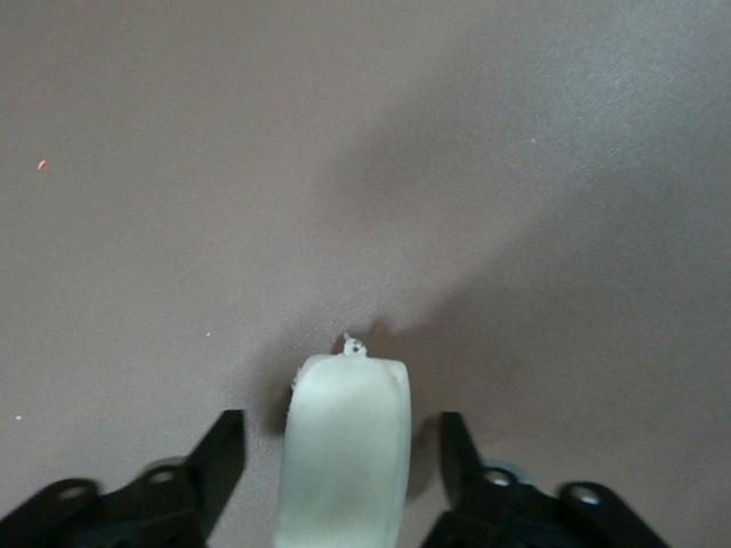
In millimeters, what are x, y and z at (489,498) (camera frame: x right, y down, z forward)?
(28, 51, 103)

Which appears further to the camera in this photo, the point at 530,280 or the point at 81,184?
the point at 81,184

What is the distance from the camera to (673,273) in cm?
14.8

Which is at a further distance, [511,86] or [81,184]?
[81,184]

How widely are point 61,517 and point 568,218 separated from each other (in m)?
0.163

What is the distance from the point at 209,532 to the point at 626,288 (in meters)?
0.149

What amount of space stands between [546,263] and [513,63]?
0.071 metres

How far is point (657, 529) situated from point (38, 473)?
0.233 m

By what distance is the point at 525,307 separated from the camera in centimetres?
15.4

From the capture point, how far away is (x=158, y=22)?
171mm

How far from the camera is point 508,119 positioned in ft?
0.506

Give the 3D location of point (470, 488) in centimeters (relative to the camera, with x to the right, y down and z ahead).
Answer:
(2.5, 5.2, 10.9)

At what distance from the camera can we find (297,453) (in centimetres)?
12.5

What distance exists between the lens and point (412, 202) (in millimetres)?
158

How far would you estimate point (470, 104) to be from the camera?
0.156 metres

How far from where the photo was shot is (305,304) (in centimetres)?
16.3

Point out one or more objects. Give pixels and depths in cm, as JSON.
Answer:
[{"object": "bun", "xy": [346, 450], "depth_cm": 12.2}]
